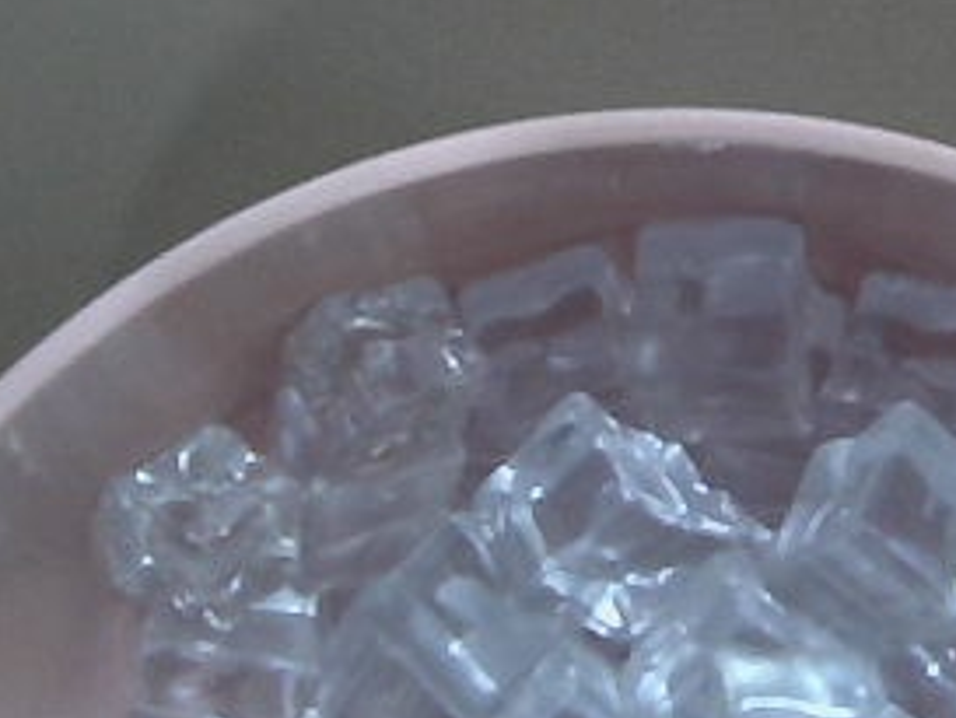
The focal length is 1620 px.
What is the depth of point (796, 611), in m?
0.203
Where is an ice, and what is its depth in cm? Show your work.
Position in the image: (197, 527)
Endpoints: (117, 580), (290, 480)
Size in pixels = √((290 − 117)² + (580 − 480)²) = 200 px
True size ≈ 2.5 cm
Depth = focal length × true size / size in pixels = 1620 × 2.5 / 200 = 20.2 cm
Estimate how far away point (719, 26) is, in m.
0.262
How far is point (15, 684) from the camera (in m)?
0.204
